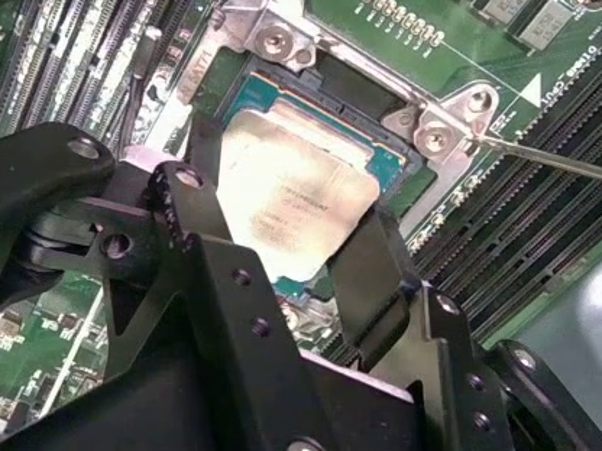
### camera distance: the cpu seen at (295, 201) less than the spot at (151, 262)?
No

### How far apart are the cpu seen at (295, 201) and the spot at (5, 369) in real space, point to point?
As the crow flies, the cpu seen at (295, 201) to the spot at (5, 369) is 127 millimeters.

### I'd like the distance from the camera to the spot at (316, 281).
Relative to the camera, the spot at (316, 281) sits at a depth of 172 millimeters.

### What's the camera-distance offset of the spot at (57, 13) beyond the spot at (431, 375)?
Seen from the camera, the spot at (57, 13) lies further off than the spot at (431, 375) by about 28 millimeters.

